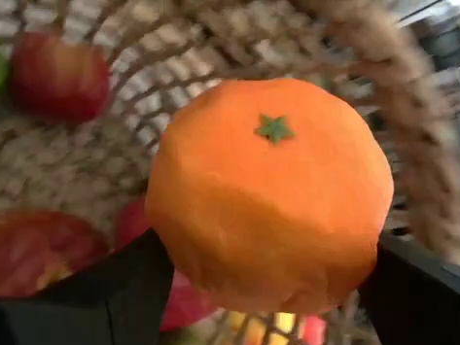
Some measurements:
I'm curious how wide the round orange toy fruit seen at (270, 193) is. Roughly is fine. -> 6 cm
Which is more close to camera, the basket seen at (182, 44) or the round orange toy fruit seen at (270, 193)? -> the round orange toy fruit
